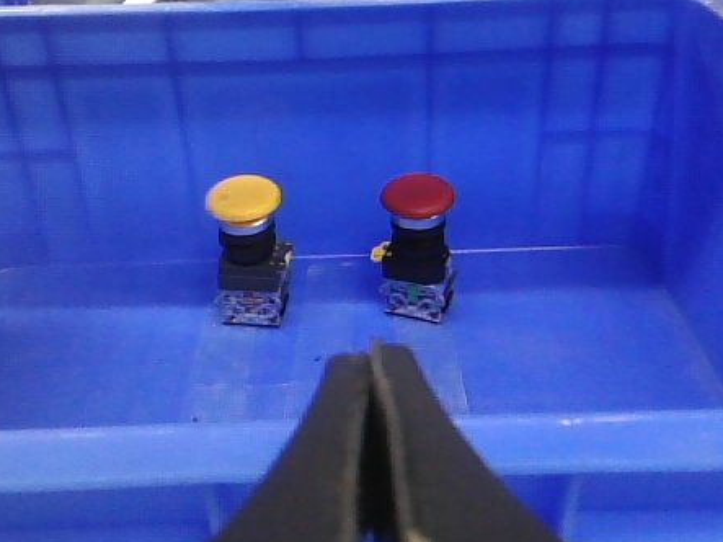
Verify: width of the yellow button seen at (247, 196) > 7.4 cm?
no
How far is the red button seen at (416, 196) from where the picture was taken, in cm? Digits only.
39.6
